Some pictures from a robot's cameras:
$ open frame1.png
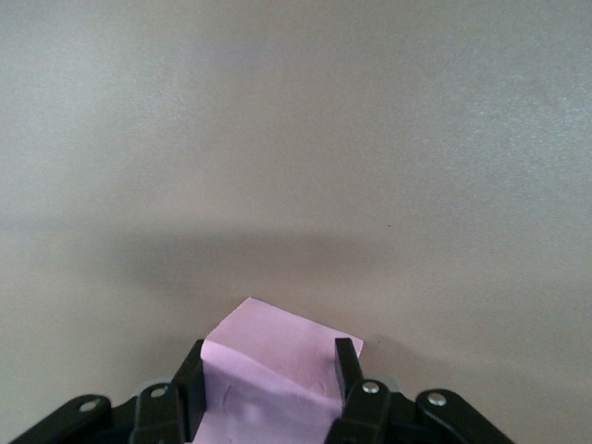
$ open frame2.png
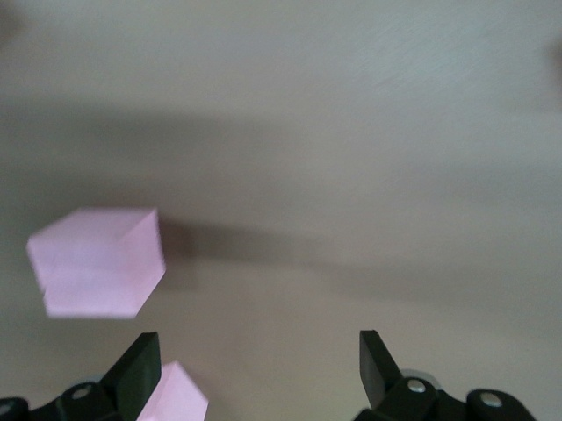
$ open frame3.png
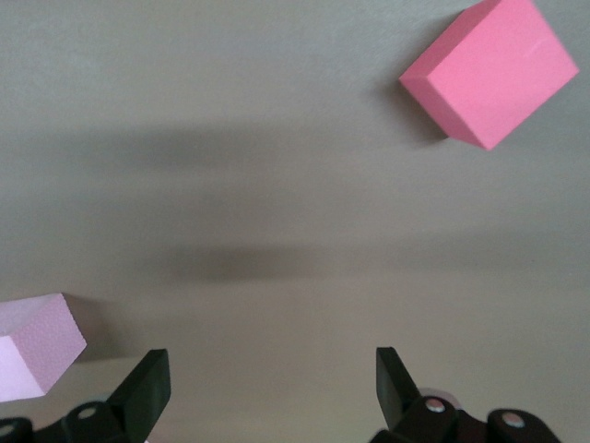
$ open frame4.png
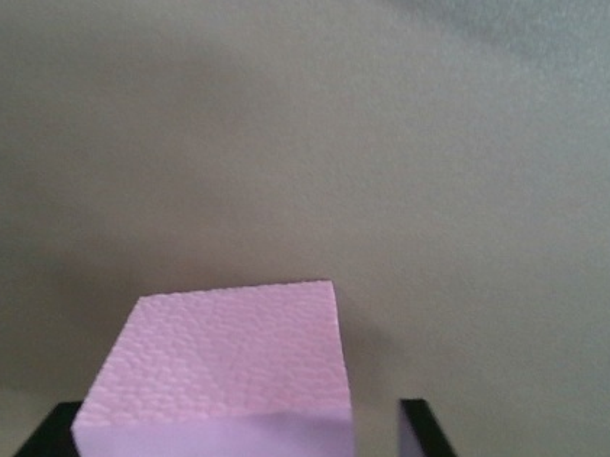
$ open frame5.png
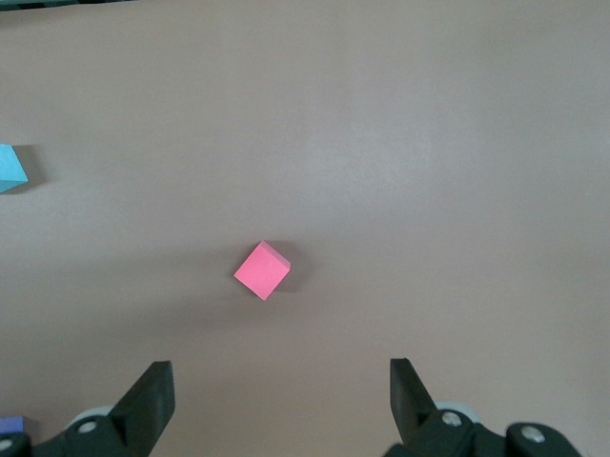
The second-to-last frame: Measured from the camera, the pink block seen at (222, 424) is 5 inches away.
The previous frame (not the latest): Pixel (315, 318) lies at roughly 6 inches from the camera.
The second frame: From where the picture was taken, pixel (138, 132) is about 10 inches away.
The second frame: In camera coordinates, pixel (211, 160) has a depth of 10 inches.
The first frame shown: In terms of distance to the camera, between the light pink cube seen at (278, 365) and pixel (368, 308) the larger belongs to pixel (368, 308).
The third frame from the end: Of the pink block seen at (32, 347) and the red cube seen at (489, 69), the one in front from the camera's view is the red cube.
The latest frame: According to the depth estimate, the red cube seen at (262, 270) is 21 inches from the camera.
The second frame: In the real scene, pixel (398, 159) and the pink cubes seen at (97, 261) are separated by 9 inches, point to point.
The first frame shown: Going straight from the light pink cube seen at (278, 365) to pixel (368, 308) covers 2 inches.
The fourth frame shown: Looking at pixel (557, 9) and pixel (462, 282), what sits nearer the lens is pixel (557, 9).
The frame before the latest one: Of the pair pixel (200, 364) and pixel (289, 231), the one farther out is pixel (289, 231).
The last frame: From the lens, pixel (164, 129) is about 23 inches away.
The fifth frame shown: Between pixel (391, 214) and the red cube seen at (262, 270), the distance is 9 inches.
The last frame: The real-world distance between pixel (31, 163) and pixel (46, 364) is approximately 13 inches.
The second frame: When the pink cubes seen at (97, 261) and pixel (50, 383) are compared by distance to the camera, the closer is the pink cubes seen at (97, 261).
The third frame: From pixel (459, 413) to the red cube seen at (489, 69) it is 7 inches.
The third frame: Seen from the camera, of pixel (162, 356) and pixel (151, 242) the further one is pixel (151, 242).
